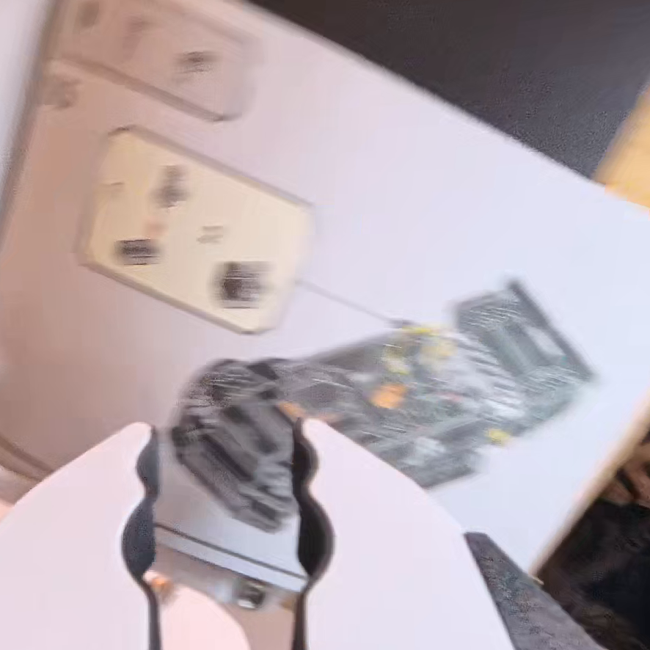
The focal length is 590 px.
Query: depth of the surface at (351, 410)
Result: 5.7in.
Query: In this picture, how far from the camera is the surface at (81, 137)?
Result: 5.7in.
Query: How far does the surface at (459, 276) lie from the point of view of this shot?
Result: 5.6in.
